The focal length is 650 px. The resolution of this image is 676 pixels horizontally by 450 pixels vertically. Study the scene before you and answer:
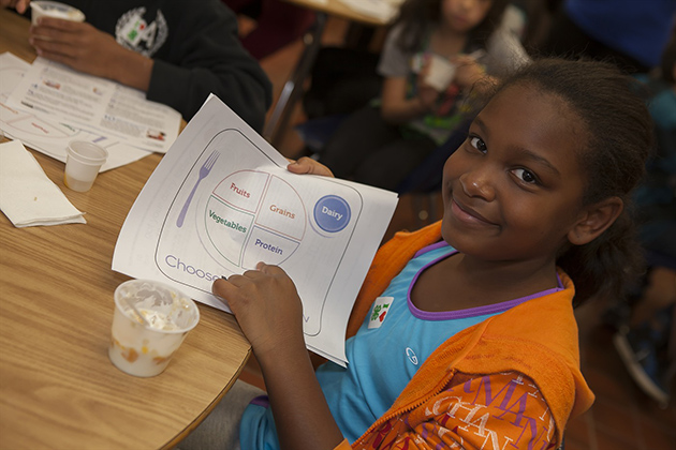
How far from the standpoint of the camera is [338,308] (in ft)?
3.29

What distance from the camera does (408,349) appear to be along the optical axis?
1.01 meters

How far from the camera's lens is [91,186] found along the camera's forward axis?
99cm

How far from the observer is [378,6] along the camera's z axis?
2984mm

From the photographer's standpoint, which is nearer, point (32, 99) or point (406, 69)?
point (32, 99)

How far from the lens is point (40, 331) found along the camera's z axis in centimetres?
69

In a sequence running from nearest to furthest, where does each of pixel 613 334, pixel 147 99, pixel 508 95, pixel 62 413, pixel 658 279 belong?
1. pixel 62 413
2. pixel 508 95
3. pixel 147 99
4. pixel 613 334
5. pixel 658 279

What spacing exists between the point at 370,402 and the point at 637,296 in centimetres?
274

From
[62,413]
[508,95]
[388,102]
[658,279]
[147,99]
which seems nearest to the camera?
[62,413]

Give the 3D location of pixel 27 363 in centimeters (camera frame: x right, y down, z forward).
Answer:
(-31, 14, 65)

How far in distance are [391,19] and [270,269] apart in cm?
208

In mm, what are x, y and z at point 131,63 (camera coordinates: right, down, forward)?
(-420, -328, 1322)

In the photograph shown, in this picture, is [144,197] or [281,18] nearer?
[144,197]

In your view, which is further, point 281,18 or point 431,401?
point 281,18

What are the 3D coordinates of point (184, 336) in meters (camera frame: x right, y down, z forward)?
(-0.17, 0.12, 0.70)

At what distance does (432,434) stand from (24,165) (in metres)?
0.69

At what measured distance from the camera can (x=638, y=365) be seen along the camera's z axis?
2855 millimetres

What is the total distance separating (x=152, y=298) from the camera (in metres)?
0.75

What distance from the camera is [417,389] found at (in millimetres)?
903

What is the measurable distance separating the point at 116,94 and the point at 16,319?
700mm

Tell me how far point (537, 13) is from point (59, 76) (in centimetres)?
215

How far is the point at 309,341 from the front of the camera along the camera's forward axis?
3.10 feet

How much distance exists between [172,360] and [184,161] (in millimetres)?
265
